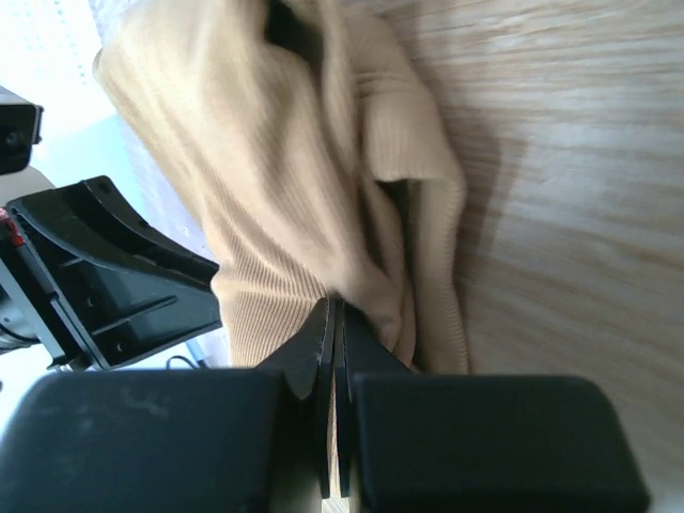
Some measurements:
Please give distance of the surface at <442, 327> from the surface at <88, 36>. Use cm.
54.7 cm.

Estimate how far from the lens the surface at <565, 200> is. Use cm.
8.2 cm.

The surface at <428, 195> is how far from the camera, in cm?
10.3 cm.

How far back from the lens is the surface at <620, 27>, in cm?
6.5 cm.

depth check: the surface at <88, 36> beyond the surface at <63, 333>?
Yes.

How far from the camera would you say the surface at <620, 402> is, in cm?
8.6 cm.

